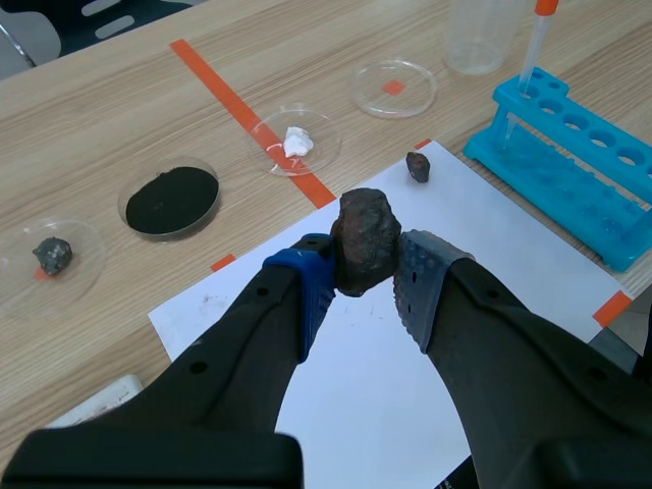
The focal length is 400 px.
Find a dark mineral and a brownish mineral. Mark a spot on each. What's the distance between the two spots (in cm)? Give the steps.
Dark mineral: pixel (365, 231), depth ≈ 12.6 cm
Brownish mineral: pixel (418, 162), depth ≈ 34.1 cm
Difference in the image plane ≈ 9.5 cm
Depth difference = 34.1 - 12.6 = 21.5 cm
Straight-line distance = √(difference in the image plane² + depth difference²) = √(9.5² + 21.5²) = 23.5 cm
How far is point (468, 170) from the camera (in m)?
0.36
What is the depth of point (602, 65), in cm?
43.3
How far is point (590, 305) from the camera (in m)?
0.29
